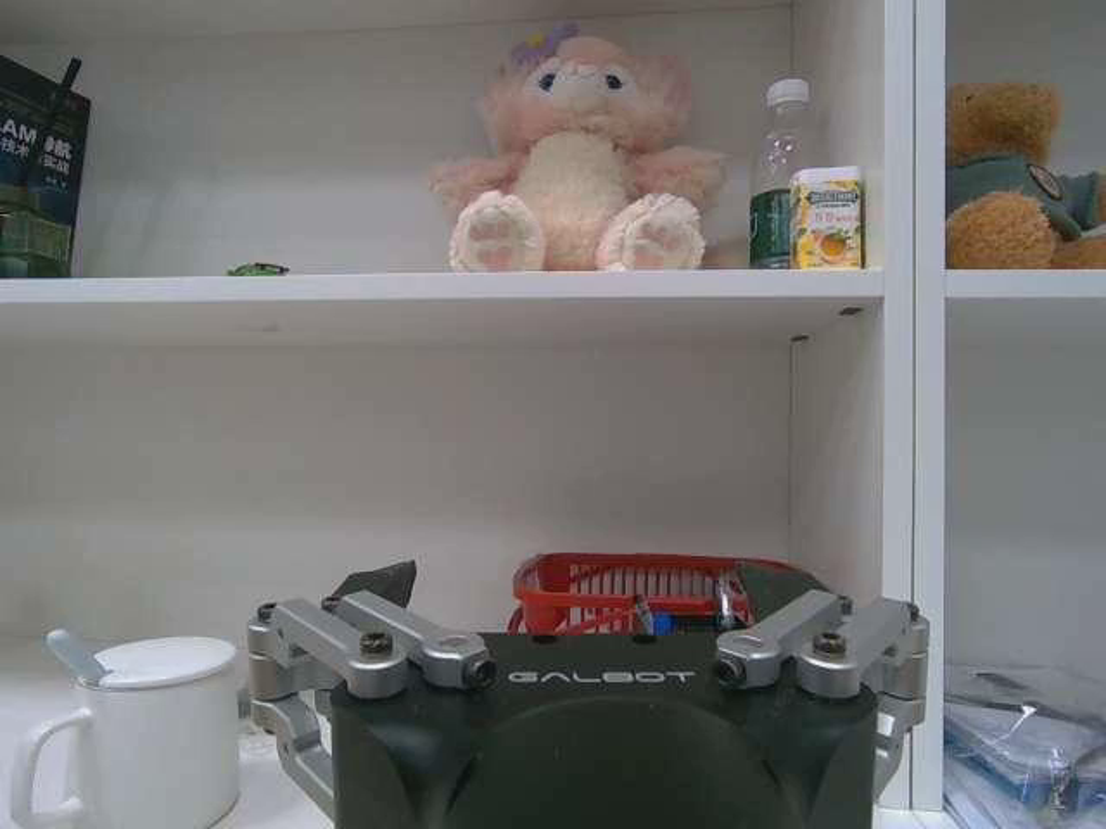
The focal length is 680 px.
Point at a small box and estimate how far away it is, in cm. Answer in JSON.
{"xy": [826, 194], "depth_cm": 46.9}
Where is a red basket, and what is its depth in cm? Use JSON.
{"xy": [674, 579], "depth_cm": 66.9}
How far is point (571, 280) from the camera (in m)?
0.454
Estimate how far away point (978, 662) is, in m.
0.646
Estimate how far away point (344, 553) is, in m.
0.713
